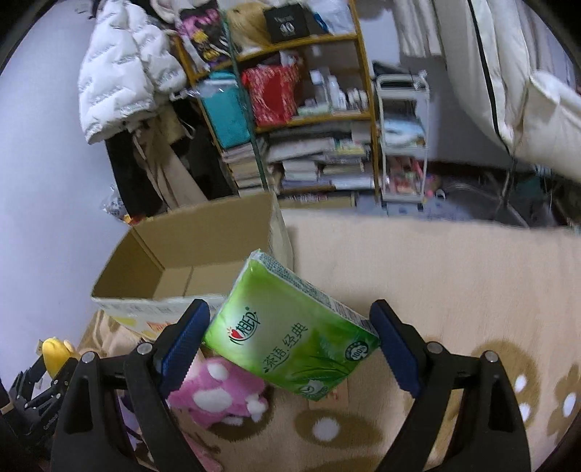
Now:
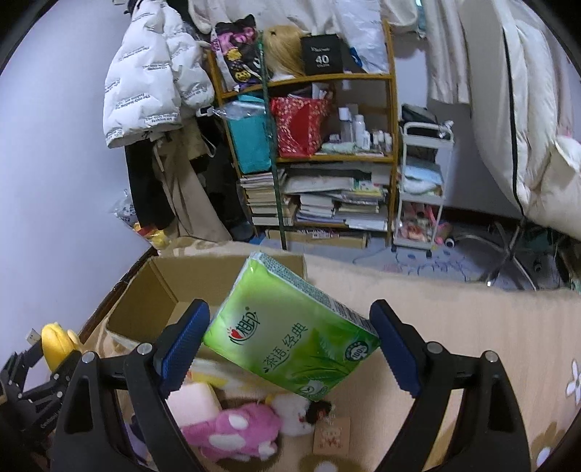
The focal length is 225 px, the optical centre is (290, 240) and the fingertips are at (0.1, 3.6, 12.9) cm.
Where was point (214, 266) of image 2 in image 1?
[190, 223]
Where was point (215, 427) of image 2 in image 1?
[198, 382]
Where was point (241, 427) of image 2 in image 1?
[223, 377]
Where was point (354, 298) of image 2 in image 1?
[340, 244]
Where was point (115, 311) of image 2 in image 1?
[101, 278]
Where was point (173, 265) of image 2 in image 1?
[152, 228]
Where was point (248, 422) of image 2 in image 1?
[229, 372]
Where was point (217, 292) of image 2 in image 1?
[200, 254]
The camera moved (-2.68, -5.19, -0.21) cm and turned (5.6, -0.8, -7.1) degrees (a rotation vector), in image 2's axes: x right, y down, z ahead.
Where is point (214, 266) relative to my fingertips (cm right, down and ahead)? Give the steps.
Match in image 1: (190, 223)
Lens distortion: too large to triangulate
Depth by eye ≈ 29.6 cm
Right of the camera ≈ -10.4 cm
Down from the camera ≈ 3.5 cm
Offset = (right, down, depth) - fingertips = (-10.4, 3.5, 29.6) - (0.1, 3.6, 12.9) = (-10.5, -0.1, 16.7) cm
Between the fingers? no
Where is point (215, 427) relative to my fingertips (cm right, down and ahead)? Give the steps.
Match in image 1: (198, 382)
Lens distortion: large, but it mostly cancels out here
Corrected for the turn = (198, 382) rotated by (-5.6, 0.8, 7.1) degrees = (176, 400)
Disparity in x = 176 - 215 = -39 px
Pixels from centre = 176 - 290 = -114 px
Depth = (focal length × move right - pixels from centre × move ahead) / disparity = (225 × (-2.68) - (-114) × (-0.21)) / (-39) = (-603 - 23.94) / (-39) = -626.94 / (-39) = 16.1 cm
Right of the camera ≈ -7.7 cm
Down from the camera ≈ 19.1 cm
Offset = (right, down, depth) - fingertips = (-7.7, 19.1, 16.1) - (0.1, 3.6, 12.9) = (-7.8, 15.5, 3.2) cm
Between the fingers? no
